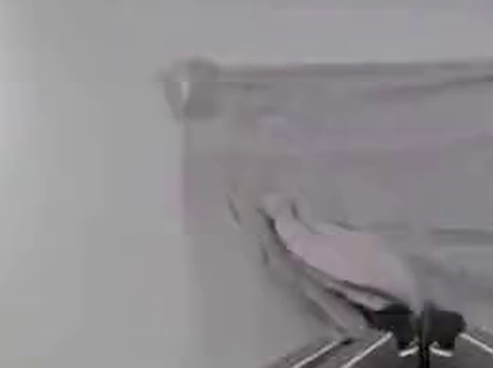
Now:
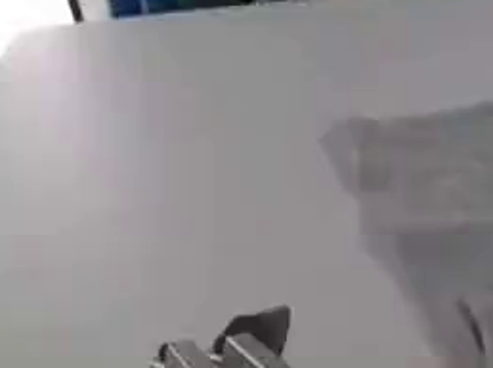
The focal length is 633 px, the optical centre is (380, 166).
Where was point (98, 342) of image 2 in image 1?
out of view
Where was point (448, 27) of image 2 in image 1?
[317, 19]
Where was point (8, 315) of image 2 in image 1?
out of view
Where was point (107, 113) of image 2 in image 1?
out of view
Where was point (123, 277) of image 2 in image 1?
out of view
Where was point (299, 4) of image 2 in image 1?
out of view
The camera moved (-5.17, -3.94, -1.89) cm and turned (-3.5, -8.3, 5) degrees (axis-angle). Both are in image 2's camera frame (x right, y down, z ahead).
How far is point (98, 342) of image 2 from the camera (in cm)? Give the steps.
Match in image 1: out of view, so can't triangulate
Estimated depth: about 32.0 cm
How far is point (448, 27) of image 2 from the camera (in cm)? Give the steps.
Match in image 1: (317, 19)
Lens distortion: small
Corrected for the turn = (317, 19) rotated by (3.5, 8.3, -5) degrees = (394, -19)
Shift in x = 394 - 448 = -54 px
Pixels from centre = 394 - 380 = 14 px
Depth = (focal length * move right - pixels from centre * move ahead) / shift = (633 * (-5.17) - 14 * (-1.89)) / (-54) = (-3272.61 - (-26.46)) / (-54) = -3246.15 / (-54) = 60.1 cm
